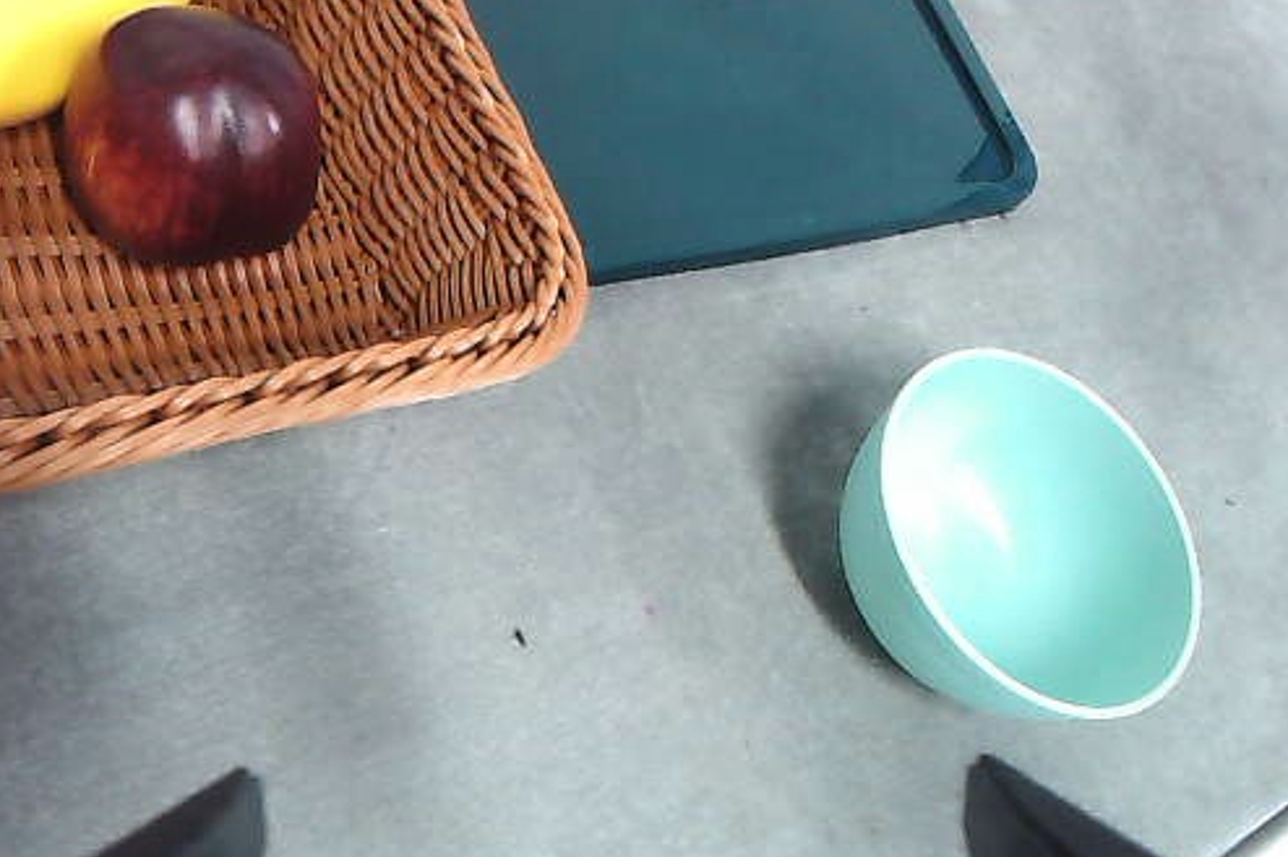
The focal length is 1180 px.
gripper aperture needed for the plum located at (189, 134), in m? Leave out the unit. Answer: 0.061
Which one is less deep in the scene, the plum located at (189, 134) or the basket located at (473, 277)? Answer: plum
